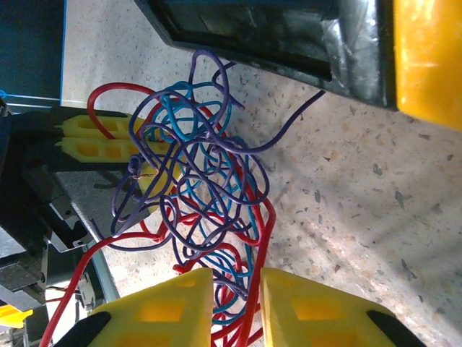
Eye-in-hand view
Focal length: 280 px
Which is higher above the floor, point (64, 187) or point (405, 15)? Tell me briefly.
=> It's point (64, 187).
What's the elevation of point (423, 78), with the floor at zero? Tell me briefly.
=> Its height is 41 mm.
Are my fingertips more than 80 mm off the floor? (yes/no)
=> No
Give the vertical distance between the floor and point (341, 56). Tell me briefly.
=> It's 41 mm up.
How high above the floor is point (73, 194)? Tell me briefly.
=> Its height is 75 mm.
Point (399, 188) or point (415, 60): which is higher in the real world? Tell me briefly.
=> It's point (415, 60).
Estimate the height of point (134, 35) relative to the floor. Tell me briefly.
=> It's 0 mm up.
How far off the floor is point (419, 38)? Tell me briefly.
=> It's 47 mm up.
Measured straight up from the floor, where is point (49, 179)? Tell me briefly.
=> Its height is 84 mm.
